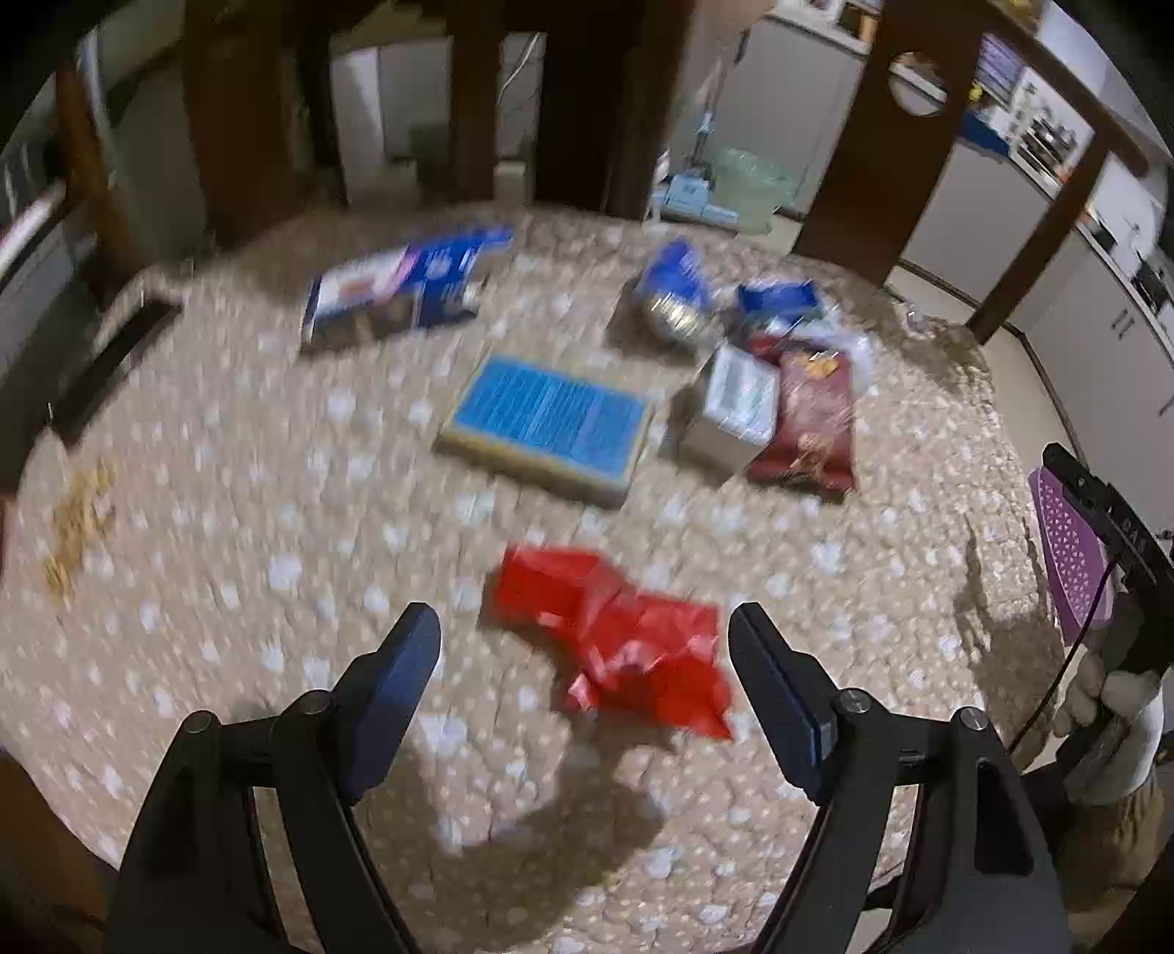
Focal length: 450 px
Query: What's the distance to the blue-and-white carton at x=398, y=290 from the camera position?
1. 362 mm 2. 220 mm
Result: 2.
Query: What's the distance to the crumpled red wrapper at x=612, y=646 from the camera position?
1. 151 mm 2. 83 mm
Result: 1.
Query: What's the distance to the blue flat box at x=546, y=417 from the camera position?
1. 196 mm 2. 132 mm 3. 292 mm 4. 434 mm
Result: 1.
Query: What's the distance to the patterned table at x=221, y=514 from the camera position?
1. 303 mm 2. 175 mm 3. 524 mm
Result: 2.
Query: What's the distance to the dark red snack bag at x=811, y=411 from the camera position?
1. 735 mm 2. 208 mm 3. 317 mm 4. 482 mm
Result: 2.
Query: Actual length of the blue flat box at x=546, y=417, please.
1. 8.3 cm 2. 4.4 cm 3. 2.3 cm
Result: 1.
